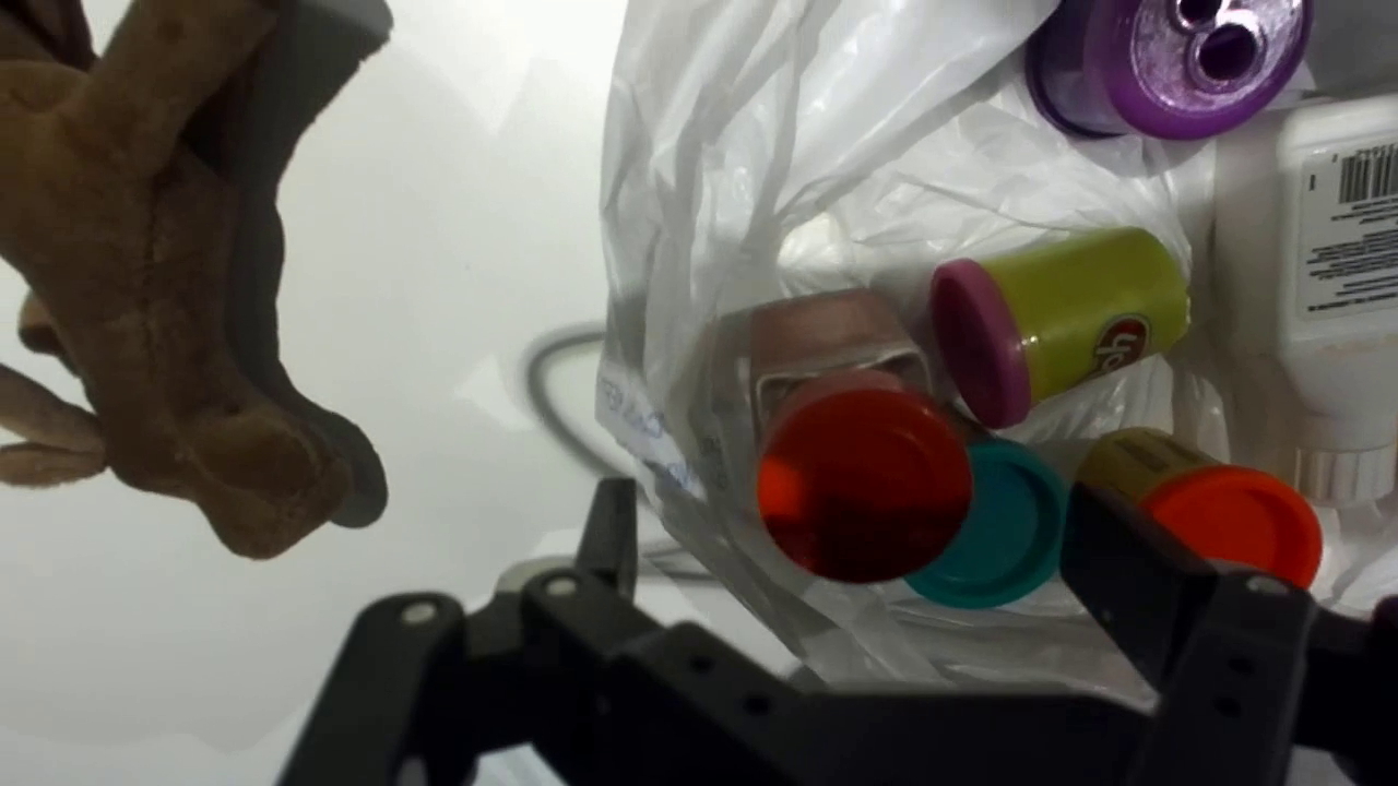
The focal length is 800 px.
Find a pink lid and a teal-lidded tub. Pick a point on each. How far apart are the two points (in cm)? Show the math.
Pink lid: pixel (981, 344), depth ≈ 22.0 cm
Teal-lidded tub: pixel (987, 536), depth ≈ 22.3 cm
Gap in the image plane ≈ 5.3 cm
Depth gap = 22.3 - 22.0 = 0.3 cm
Total distance = √(gap in the image plane² + depth gap²) = √(5.3² + 0.3²) = 5.3 cm
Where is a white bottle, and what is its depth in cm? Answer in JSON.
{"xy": [1337, 274], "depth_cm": 21.2}
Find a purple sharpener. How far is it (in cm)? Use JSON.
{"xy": [1191, 60], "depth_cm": 17.8}
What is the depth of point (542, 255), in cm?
26.1
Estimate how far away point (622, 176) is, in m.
0.167
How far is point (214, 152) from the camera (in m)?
0.236
